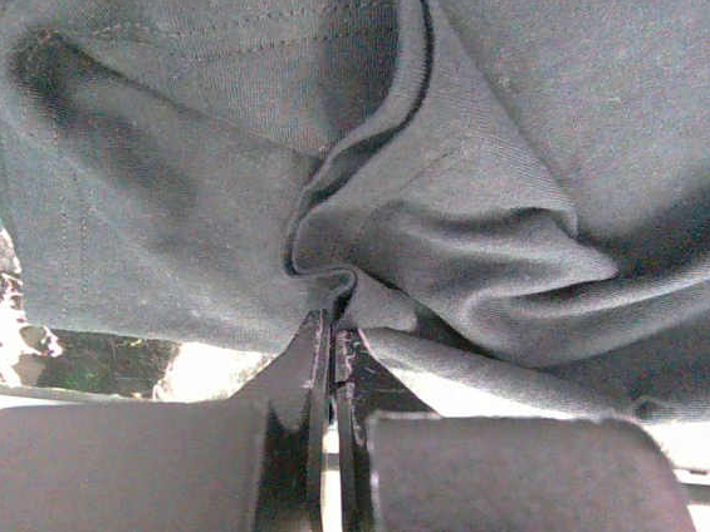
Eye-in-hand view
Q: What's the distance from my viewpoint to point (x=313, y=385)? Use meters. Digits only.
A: 0.094
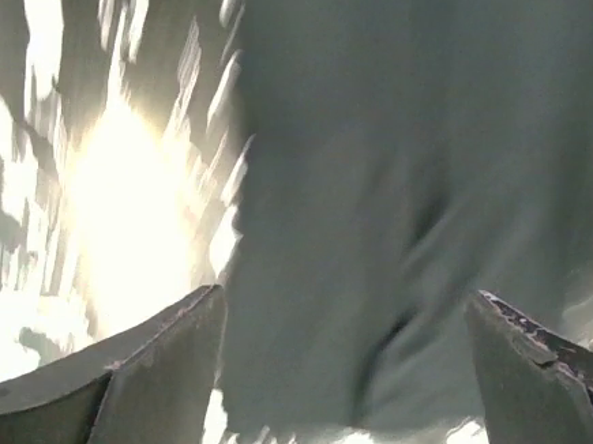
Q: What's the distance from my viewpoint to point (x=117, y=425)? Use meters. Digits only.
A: 0.085
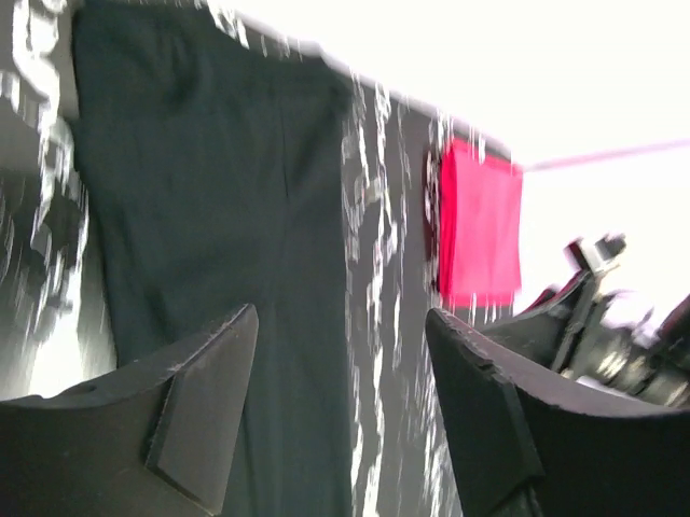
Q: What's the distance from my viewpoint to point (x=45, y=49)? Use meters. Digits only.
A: 0.271
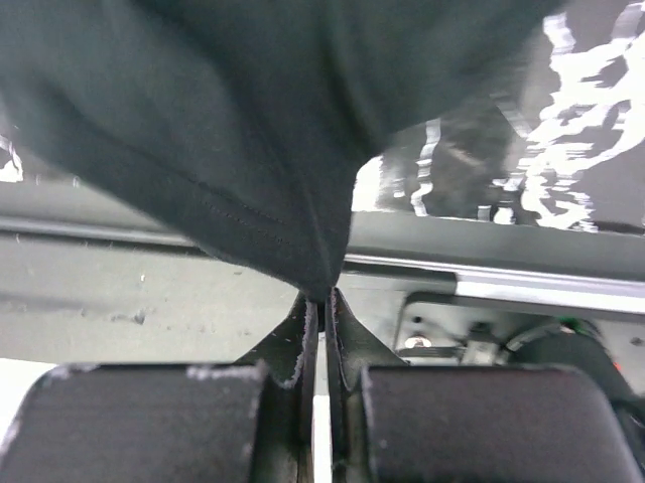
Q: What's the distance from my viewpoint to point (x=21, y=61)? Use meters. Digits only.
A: 0.165
